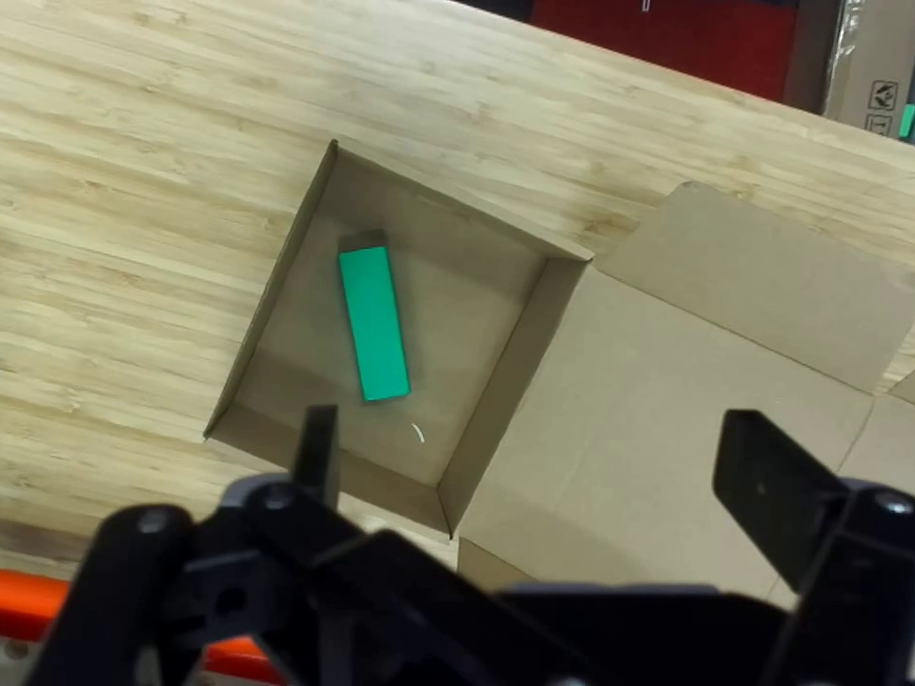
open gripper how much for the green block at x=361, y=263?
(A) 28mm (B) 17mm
A
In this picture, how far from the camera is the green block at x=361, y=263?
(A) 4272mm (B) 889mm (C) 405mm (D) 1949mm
C
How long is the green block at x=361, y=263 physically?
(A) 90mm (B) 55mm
A
